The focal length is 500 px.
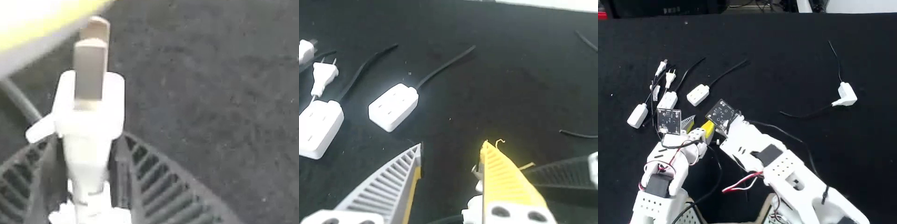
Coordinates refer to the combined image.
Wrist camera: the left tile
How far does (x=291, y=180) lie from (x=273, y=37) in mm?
52

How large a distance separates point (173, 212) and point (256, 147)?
9.0cm

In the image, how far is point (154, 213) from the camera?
9.7 centimetres

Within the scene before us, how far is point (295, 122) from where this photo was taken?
183mm

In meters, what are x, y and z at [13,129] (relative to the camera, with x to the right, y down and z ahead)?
(-0.045, 0.006, 0.167)

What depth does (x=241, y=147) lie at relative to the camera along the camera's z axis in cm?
17.9

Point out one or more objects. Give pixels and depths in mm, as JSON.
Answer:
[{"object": "small white two-prong plug", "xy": [88, 103], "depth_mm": 104}]

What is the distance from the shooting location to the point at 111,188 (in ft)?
0.387

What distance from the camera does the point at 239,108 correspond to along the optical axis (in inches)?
7.11

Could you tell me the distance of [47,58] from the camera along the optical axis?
17.2 centimetres

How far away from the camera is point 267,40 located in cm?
18.5

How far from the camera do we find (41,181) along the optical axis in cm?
9.9

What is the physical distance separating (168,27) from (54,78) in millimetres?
45

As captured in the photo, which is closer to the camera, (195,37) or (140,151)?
(140,151)

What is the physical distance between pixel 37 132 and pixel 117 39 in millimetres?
43

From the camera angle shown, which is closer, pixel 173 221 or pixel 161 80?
pixel 173 221

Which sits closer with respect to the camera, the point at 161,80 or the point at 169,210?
the point at 169,210

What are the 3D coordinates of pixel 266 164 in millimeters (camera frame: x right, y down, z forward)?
(41, 18, 180)
